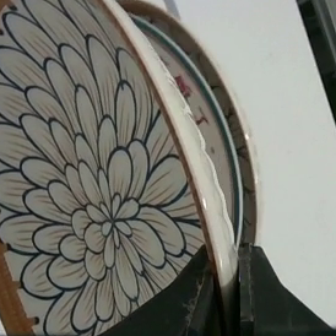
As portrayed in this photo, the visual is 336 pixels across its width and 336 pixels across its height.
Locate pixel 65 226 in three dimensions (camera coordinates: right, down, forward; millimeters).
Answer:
(-44, 26, 220)

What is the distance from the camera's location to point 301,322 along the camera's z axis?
3.11 inches

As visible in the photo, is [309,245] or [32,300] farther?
[309,245]

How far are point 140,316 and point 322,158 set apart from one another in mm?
588

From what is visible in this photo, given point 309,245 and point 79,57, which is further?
point 309,245

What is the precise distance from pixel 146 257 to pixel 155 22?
0.137 m

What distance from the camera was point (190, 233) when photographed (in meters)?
0.164

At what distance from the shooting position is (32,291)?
0.239 meters

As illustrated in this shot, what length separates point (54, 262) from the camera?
227 millimetres

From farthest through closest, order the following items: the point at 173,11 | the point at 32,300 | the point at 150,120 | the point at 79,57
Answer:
the point at 173,11, the point at 32,300, the point at 79,57, the point at 150,120

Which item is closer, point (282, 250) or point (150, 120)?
point (150, 120)

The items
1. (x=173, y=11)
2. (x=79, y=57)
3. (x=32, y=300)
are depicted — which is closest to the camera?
(x=79, y=57)

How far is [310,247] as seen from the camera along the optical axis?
0.571 m

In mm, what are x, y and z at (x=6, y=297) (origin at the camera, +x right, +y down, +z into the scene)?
(-78, 64, 249)

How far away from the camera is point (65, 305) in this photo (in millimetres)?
224

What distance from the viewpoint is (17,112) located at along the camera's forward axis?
0.232 metres

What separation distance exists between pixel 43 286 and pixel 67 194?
0.161ft

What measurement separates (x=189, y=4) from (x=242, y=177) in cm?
33.9

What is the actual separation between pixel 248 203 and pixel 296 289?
0.312 meters

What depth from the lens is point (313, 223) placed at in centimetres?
58.6

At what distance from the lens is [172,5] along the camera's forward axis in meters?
0.530

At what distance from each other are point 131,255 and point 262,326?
4.54 inches

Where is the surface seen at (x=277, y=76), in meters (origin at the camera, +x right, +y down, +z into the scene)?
(0.143, -0.119, 0.616)
